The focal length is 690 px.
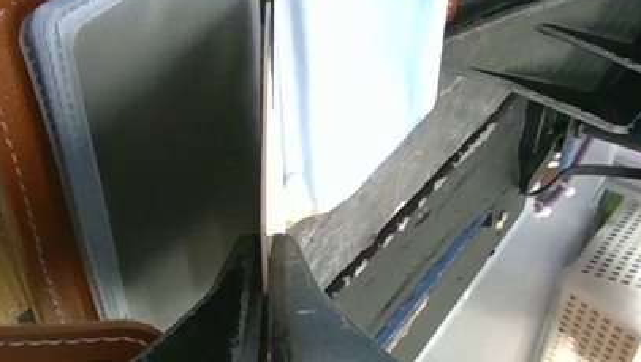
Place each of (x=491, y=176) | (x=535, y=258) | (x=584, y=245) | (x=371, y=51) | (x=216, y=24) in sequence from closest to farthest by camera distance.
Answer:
(x=216, y=24) < (x=371, y=51) < (x=491, y=176) < (x=535, y=258) < (x=584, y=245)

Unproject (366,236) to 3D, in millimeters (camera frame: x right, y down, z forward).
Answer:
(17, 21, 259)

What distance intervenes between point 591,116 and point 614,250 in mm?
614

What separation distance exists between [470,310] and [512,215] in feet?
0.218

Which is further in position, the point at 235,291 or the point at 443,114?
the point at 443,114

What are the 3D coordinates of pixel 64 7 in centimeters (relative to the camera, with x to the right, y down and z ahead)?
(-3.5, -2.4, 9.0)

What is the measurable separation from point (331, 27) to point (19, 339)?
0.319 feet

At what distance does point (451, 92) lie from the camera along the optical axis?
0.913 feet

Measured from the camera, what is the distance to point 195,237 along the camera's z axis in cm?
13.6

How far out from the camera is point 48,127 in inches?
3.85

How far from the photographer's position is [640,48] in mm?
237

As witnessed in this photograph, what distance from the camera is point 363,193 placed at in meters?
0.240

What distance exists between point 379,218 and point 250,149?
0.127 m

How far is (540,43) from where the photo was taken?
22.8 centimetres

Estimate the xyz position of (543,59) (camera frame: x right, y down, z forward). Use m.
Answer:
(0.074, -0.041, 0.234)

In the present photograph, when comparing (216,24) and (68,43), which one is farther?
(216,24)

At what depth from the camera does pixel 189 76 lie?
118 millimetres

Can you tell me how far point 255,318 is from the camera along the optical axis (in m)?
0.098

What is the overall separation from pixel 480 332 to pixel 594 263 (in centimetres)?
33.4

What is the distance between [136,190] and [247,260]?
0.075 feet

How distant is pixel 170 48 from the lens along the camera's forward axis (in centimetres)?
11.2

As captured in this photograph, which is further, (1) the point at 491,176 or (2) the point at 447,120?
(1) the point at 491,176

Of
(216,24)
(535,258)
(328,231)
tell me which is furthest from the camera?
(535,258)
